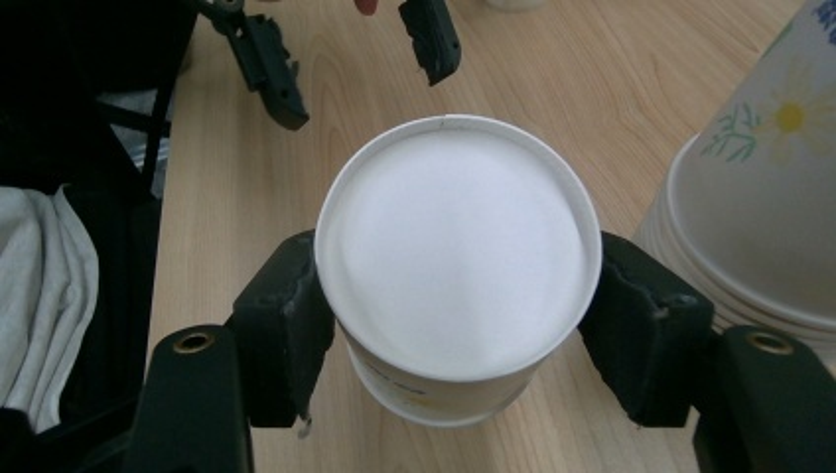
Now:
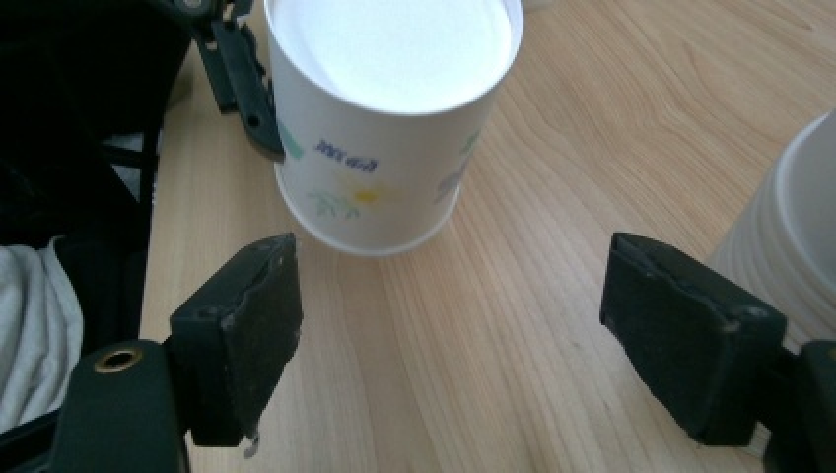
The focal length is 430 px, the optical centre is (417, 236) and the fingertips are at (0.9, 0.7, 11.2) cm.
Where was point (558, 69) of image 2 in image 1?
[541, 67]
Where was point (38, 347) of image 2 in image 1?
[63, 276]
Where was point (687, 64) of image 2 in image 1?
[651, 72]
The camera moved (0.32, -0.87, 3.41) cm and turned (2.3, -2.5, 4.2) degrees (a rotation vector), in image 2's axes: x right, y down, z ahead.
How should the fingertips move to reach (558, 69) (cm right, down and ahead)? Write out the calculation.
In image 1: (541, 67)
Lens distortion: small
With the camera's turn undone = (541, 67) rotated by (-2.3, 2.5, -4.2) degrees = (547, 75)
Shift in x = 547 − 558 = -11 px
Pixels from centre = 547 − 417 = 130 px
Depth = (focal length × move right − pixels from centre × move ahead) / shift = (430 × 0.32 − 130 × 3.41) / (-11) = (137.6 − 443.3) / (-11) = -305.7 / (-11) = 27.8 cm
Right of the camera = (x − centre x) × depth / focal length = (558 − 417) × 27.8 / 430 = 9.1 cm
Down from the camera = (y − centre y) × depth / focal length = (69 − 236) × 27.8 / 430 = -10.8 cm
Offset = (right, down, depth) − fingertips = (9.1, -10.8, 27.8) − (0.9, 0.7, 11.2) = (8.2, -11.5, 16.6) cm
Between the fingers? no
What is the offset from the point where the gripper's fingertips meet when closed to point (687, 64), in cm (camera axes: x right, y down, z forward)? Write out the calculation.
In image 1: (651, 72)
Lens distortion: small
With the camera's turn undone = (651, 72) rotated by (-2.3, 2.5, -4.2) degrees = (660, 70)
Shift in x = 660 − 687 = -27 px
Pixels from centre = 660 − 417 = 243 px
Depth = (focal length × move right − pixels from centre × move ahead) / shift = (430 × 0.32 − 243 × 3.41) / (-27) = (137.6 − 828.63) / (-27) = -691.03 / (-27) = 25.6 cm
Right of the camera ≈ 16.2 cm
Down from the camera ≈ -10.4 cm
Offset = (right, down, depth) − fingertips = (16.2, -10.4, 25.6) − (0.9, 0.7, 11.2) = (15.3, -11.1, 14.4) cm
Between the fingers? no
